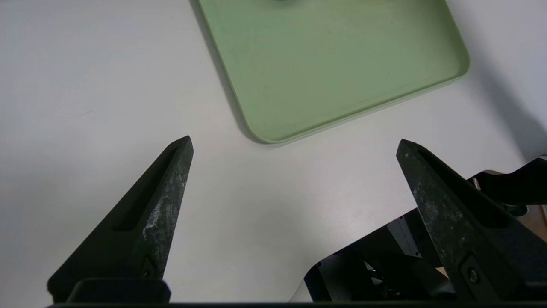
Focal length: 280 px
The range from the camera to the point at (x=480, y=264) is 7.2 cm.
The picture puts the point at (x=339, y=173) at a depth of 34.2 cm.
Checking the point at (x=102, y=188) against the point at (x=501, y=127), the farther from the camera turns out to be the point at (x=501, y=127).
